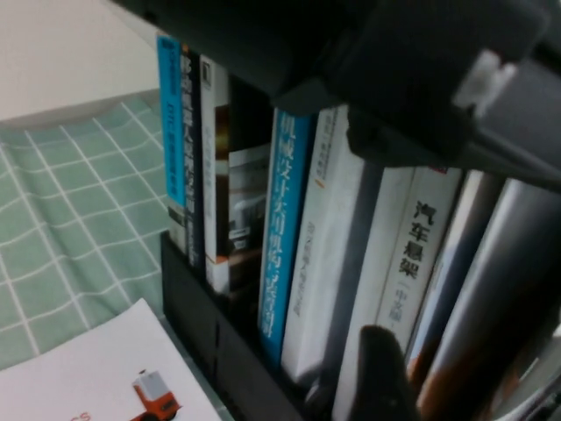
Input: From where the camera stands, is the spot at pixel x=486, y=260 or the book spines located at x=289, y=228 closer? Answer in a sentence.
Output: Between the spot at pixel x=486, y=260 and the book spines located at x=289, y=228, the one more in the foreground is the spot at pixel x=486, y=260.
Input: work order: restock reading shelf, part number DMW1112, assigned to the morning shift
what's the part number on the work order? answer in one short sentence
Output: the part number is DMW1112.
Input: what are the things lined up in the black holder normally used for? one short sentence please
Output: they're books, normally used for reading and learning.
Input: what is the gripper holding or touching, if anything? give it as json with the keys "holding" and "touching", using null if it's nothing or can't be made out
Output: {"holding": null, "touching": null}
Input: How far into the scene is the spot at pixel x=37, y=400, counting from the camera (metres)? Answer in a sentence.
Output: Along the camera's viewing axis, the spot at pixel x=37, y=400 is 0.368 m out.
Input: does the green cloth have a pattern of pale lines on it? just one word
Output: yes
